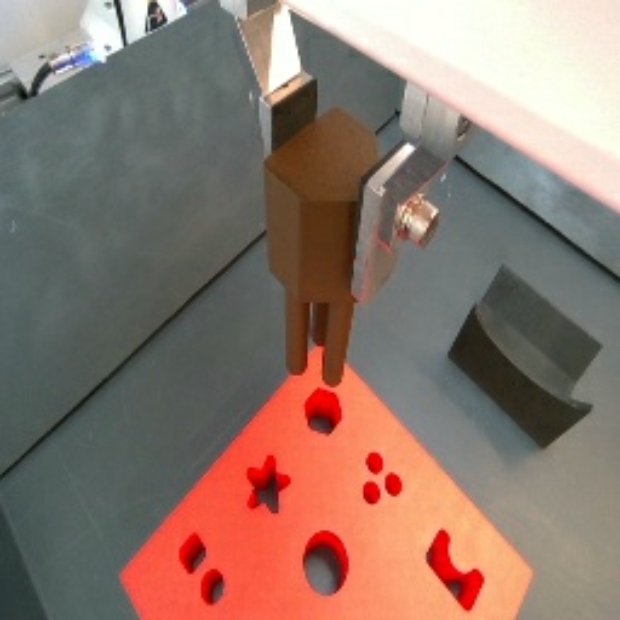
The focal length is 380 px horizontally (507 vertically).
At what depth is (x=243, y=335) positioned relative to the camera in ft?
1.438

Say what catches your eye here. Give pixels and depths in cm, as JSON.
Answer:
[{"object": "flat red board", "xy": [388, 538], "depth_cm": 30.4}]

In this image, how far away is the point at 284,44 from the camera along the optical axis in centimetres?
13.6

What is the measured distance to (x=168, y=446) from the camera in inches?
15.00

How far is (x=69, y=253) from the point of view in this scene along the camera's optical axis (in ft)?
1.234

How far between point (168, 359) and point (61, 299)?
113 mm

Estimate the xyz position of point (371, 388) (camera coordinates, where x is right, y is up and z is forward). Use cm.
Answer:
(7.5, -6.2, 41.4)

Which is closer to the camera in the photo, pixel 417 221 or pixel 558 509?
pixel 417 221

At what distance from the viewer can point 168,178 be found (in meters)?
0.423

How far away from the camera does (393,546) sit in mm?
302

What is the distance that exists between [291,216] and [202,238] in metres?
0.337

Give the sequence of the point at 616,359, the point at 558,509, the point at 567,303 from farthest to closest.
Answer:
the point at 567,303 > the point at 616,359 > the point at 558,509

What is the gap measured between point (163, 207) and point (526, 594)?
45.9cm

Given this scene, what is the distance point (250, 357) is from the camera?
42.6 cm

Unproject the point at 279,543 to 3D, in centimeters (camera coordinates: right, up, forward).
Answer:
(-1.8, -13.8, 30.1)

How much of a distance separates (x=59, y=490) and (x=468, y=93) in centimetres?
42.3

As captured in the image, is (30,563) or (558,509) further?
(558,509)

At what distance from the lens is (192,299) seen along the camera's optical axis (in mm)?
456
